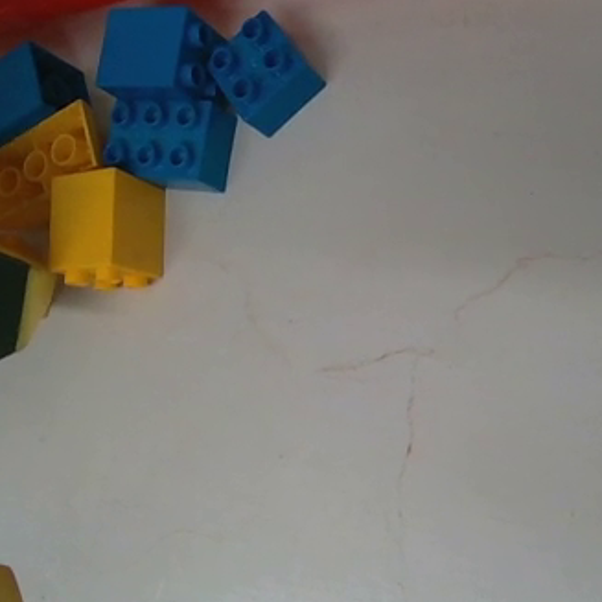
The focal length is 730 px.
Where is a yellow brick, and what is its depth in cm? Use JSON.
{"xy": [107, 227], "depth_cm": 27.6}
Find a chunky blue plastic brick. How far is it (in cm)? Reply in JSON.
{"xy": [30, 83], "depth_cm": 29.8}
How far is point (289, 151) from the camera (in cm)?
28.6
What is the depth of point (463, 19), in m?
0.264
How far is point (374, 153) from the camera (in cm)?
27.2
